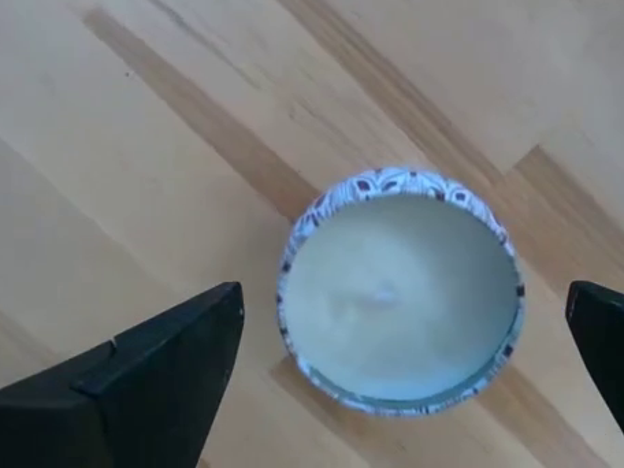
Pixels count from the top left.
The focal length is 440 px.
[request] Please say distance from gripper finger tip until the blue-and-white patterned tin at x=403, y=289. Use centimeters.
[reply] 0.6 centimeters.
